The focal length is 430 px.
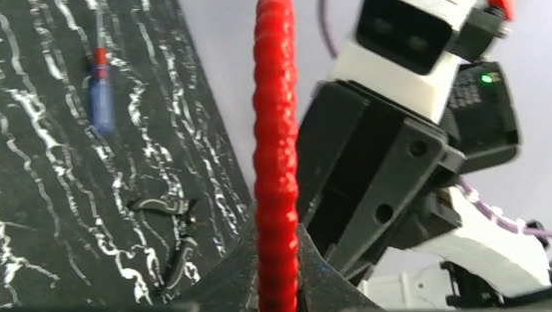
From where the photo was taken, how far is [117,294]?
0.463m

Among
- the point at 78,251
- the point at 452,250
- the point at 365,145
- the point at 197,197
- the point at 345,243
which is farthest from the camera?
the point at 197,197

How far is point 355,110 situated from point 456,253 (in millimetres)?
246

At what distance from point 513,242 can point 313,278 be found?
37.3cm

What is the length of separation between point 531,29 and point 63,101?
0.662 m

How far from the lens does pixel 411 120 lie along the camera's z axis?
0.649 feet

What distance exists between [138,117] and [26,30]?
6.71 inches

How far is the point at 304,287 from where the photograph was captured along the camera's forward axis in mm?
87

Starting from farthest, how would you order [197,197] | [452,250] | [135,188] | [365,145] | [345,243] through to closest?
[197,197], [135,188], [452,250], [365,145], [345,243]

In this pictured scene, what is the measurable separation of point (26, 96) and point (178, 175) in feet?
0.821

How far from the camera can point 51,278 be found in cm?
39.3

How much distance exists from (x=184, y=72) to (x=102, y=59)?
8.37 inches

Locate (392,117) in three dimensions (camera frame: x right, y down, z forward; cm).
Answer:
(5.4, -1.8, 20.1)

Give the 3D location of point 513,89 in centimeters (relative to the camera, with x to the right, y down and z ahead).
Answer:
(38.6, -10.8, 69.3)

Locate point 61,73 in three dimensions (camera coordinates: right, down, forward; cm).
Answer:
(-22.8, -8.8, 46.6)

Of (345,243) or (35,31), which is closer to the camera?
(345,243)

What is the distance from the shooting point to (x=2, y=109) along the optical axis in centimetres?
38.9

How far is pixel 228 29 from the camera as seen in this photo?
2.593 ft

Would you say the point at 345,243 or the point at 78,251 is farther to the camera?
the point at 78,251

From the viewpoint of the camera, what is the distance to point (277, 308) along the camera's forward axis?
3.23 inches

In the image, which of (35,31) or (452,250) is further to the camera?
(35,31)

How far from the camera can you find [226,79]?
820mm

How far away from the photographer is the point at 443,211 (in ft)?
1.021
